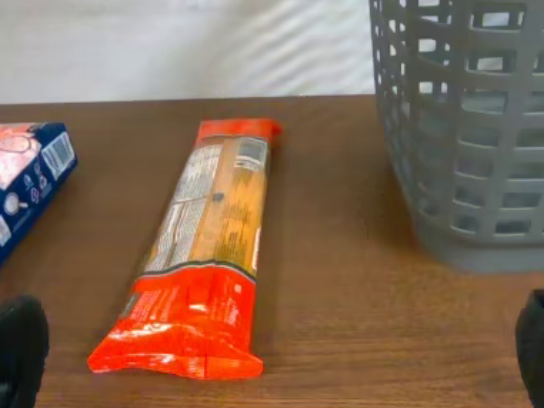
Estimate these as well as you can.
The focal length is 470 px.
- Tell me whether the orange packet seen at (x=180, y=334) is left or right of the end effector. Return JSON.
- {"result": "left"}
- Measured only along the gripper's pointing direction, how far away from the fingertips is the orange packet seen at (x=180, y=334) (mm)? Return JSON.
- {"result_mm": 119}
